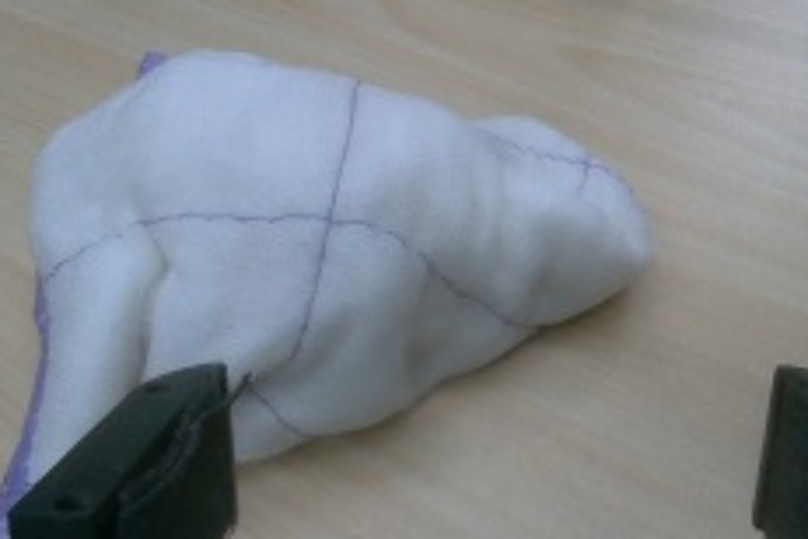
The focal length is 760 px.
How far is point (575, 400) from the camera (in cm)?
16.3
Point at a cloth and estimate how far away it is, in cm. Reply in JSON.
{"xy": [320, 236], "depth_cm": 13.8}
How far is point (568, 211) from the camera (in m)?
0.156
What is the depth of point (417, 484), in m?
0.157
